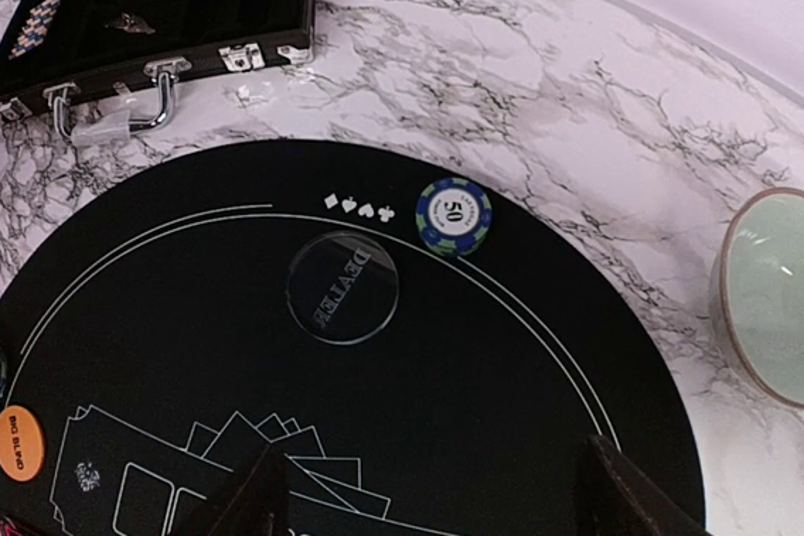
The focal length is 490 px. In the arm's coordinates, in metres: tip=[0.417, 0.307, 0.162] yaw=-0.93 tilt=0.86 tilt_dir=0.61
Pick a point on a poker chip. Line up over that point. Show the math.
Poker chip: at (455, 211)
Where the gripper would land: (423, 439)
Gap right in the image ≈ 0.019 m
Gap up in the image ≈ 0.117 m
Image right, in the arm's axes = (cos(yaw), sin(yaw)) = (cos(-0.93), sin(-0.93)) = (0.598, -0.802)
Image up, in the arm's axes = (-sin(yaw), cos(yaw)) = (0.802, 0.598)
Move = gap right · image right + gap up · image up = 0.019 · (0.598, -0.802) + 0.117 · (0.802, 0.598) = (0.105, 0.055) m
New position = tip + move = (0.417, 0.307) + (0.105, 0.055) = (0.522, 0.362) m
Length of the move = √(0.105² + 0.055²) = 0.119 m
Lined up already (within 0.02 m)? 0.119 ≥ 0.02, so no
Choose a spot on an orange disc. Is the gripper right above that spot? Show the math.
Orange disc: at (23, 426)
Where the gripper would land: (423, 439)
Gap right in the image ≈ -0.252 m
Gap up in the image ≈ -0.019 m (measured parallel to the ground, though from here the point appears above the landing spot)
Image right, in the arm's axes = (cos(yaw), sin(yaw)) = (cos(-0.93), sin(-0.93)) = (0.598, -0.802)
Image up, in the arm's axes = (-sin(yaw), cos(yaw)) = (0.802, 0.598)
Move = gap right · image right + gap up · image up = -0.252 · (0.598, -0.802) + (-0.019) · (0.802, 0.598) = (-0.166, 0.191) m
New position = tip + move = (0.417, 0.307) + (-0.166, 0.191) = (0.251, 0.498) m
Length of the move = √((-0.166)² + 0.191²) = 0.253 m
Lined up (within 0.02 m)? 0.253 ≥ 0.02, so no
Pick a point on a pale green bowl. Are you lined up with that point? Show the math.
Pale green bowl: at (794, 310)
Where the gripper would land: (423, 439)
Gap right in the image ≈ 0.223 m
Gap up in the image ≈ 0.050 m
Image right, in the arm's axes = (cos(yaw), sin(yaw)) = (cos(-0.93), sin(-0.93)) = (0.598, -0.802)
Image up, in the arm's axes = (-sin(yaw), cos(yaw)) = (0.802, 0.598)
Move = gap right · image right + gap up · image up = 0.223 · (0.598, -0.802) + 0.050 · (0.802, 0.598) = (0.173, -0.149) m
New position = tip + move = (0.417, 0.307) + (0.173, -0.149) = (0.590, 0.158) m
Length of the move = √(0.173² + (-0.149)²) = 0.228 m
Lined up (within 0.02 m)? 0.228 ≥ 0.02, so no
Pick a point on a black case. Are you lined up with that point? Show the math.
Black case: at (247, 23)
Where the gripper would land: (423, 439)
Gap right in the image ≈ -0.122 m
Gap up in the image ≈ 0.263 m
Image right, in the arm's axes = (cos(yaw), sin(yaw)) = (cos(-0.93), sin(-0.93)) = (0.598, -0.802)
Image up, in the arm's axes = (-sin(yaw), cos(yaw)) = (0.802, 0.598)
Move = gap right · image right + gap up · image up = -0.122 · (0.598, -0.802) + 0.263 · (0.802, 0.598) = (0.138, 0.255) m
New position = tip + move = (0.417, 0.307) + (0.138, 0.255) = (0.555, 0.562) m
Length of the move = √(0.138² + 0.255²) = 0.290 m
Lined up (within 0.02 m)? 0.290 ≥ 0.02, so no
